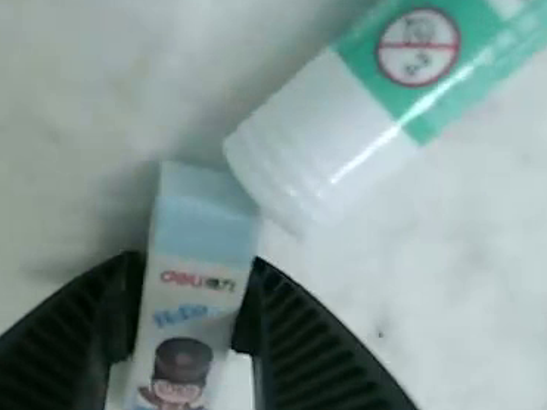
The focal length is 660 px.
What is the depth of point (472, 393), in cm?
17.5
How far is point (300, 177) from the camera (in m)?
0.119
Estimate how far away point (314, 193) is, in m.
0.119
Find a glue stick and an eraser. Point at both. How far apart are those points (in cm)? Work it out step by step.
Glue stick: pixel (423, 49), depth ≈ 11.2 cm
Eraser: pixel (185, 331), depth ≈ 13.0 cm
Offset in the image plane ≈ 6.5 cm
Depth offset = 13.0 − 11.2 = 1.8 cm
Straight-line distance = √(offset in the image plane² + depth offset²) = √(6.5² + 1.8²) = 6.7 cm
